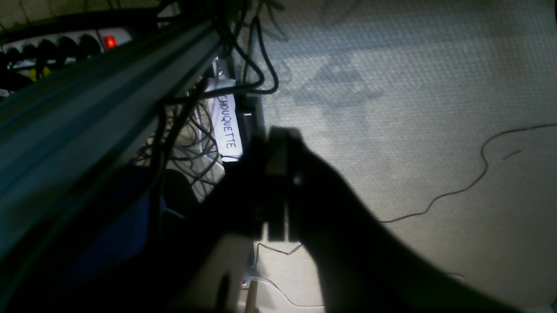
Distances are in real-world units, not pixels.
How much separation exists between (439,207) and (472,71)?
0.385 meters

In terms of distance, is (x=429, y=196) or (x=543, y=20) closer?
(x=543, y=20)

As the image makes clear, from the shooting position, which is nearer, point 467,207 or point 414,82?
point 414,82

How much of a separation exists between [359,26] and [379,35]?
0.045 m

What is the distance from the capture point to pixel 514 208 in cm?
74.7

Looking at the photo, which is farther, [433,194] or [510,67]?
[433,194]

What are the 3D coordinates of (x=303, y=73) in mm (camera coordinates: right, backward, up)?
(53, -559, 174)

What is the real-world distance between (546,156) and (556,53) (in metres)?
0.273

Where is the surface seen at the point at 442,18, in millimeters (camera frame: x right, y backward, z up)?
(311, -502, 261)

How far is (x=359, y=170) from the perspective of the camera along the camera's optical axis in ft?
2.247

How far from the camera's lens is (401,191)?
0.719 m

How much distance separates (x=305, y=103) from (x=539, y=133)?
0.566m

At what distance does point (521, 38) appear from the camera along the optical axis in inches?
20.23

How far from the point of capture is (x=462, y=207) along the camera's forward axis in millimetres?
747

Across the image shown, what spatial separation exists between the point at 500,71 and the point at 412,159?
0.251 m

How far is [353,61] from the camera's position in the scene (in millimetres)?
546

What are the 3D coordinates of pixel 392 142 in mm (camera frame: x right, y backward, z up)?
(277, -641, 33)

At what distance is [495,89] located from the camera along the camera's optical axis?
567mm

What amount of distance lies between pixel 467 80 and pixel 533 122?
0.215 meters

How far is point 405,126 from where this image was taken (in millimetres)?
618

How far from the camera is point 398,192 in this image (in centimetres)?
71.9
